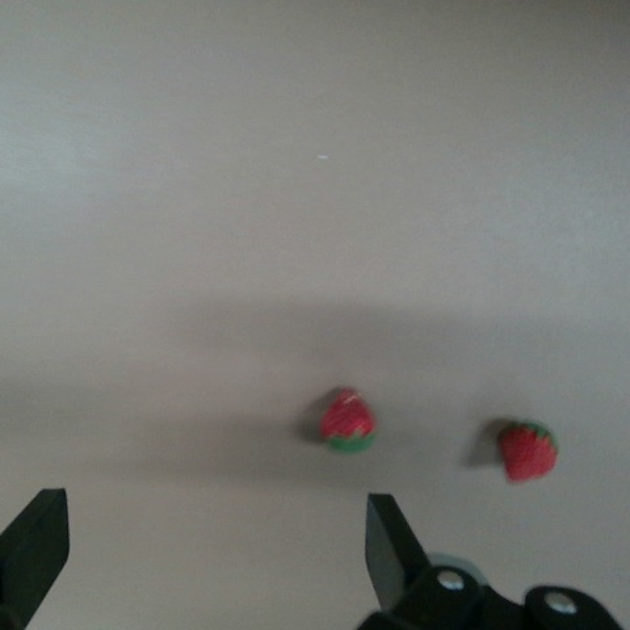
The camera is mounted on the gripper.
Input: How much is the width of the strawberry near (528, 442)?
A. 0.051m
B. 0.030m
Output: B
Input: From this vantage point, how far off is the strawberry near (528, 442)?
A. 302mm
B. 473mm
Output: A
